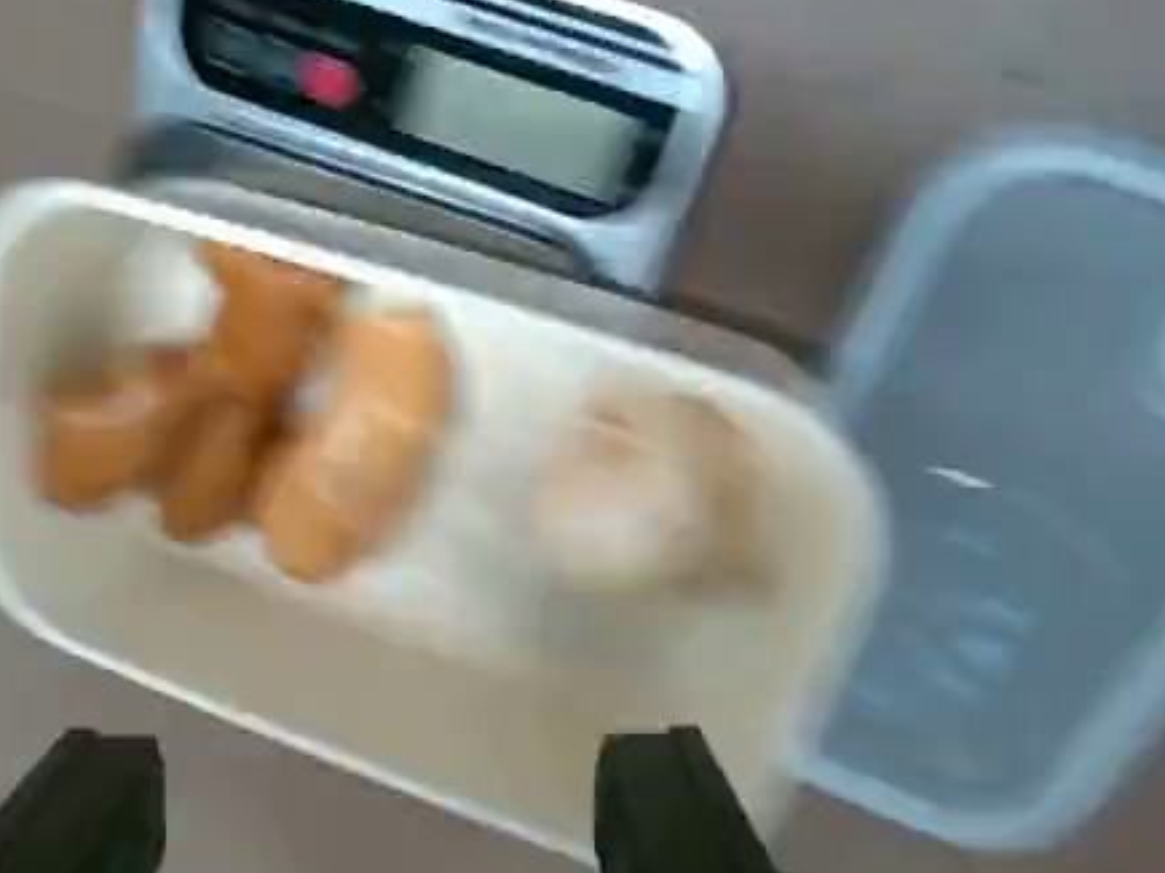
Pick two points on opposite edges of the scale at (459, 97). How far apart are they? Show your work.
Physical span ≈ 15.5 cm
Opposite edges: (141, 24), (714, 148)
Apparent span = √((714 - 141)² + (148 - 24)²) = 586 px
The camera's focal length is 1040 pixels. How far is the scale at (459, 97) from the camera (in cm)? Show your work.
Depth = focal length × physical span / apparent span = 1040 × 15.5 / 586 = 27.5 cm
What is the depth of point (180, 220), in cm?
21.0
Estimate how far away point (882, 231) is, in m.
0.253
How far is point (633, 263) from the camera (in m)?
0.257
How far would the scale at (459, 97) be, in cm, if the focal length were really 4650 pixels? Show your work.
Depth = focal length × physical span / apparent span = 4650 × 15.5 / 586 = 123.0 cm
